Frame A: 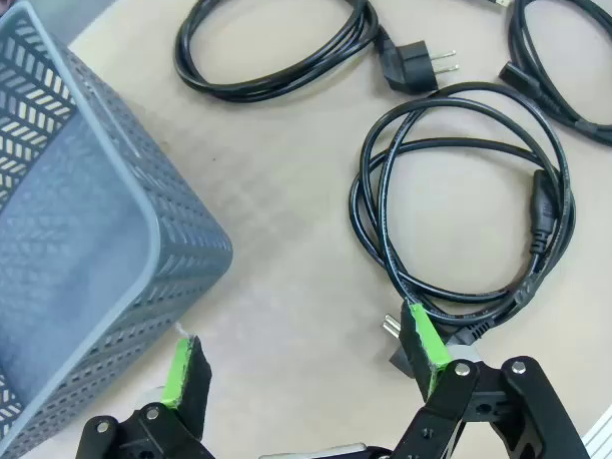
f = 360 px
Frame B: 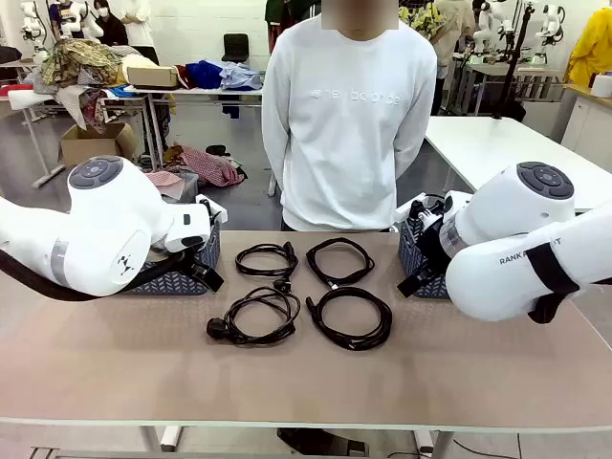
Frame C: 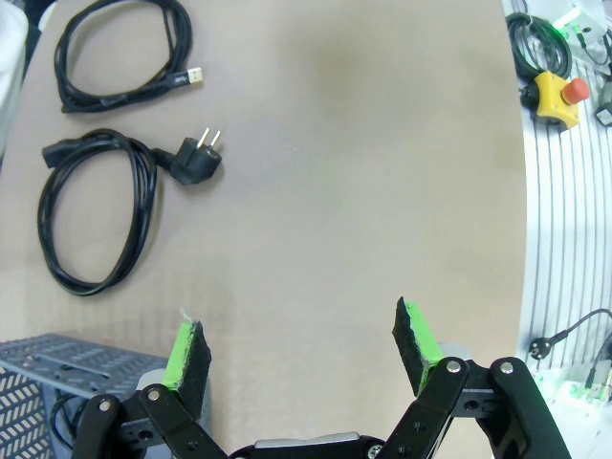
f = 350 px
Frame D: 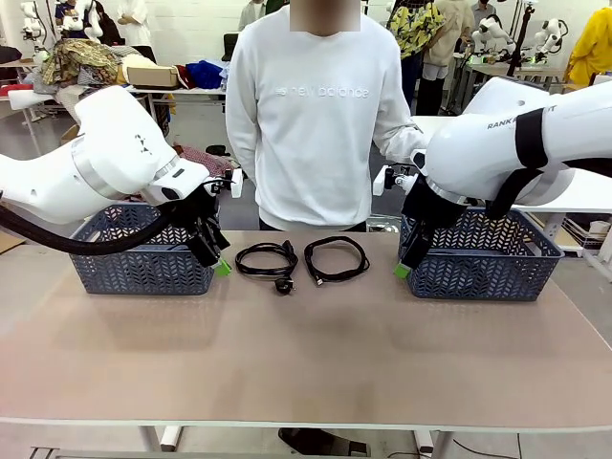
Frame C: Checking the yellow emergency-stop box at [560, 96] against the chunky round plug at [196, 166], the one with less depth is the chunky round plug.
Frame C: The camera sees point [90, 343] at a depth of 288 mm.
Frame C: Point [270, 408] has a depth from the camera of 289 mm.
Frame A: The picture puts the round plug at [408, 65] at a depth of 230 mm.
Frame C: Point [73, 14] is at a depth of 319 mm.
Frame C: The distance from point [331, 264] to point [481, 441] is 249 mm.
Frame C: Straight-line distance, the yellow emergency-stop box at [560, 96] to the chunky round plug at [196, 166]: 534 mm.
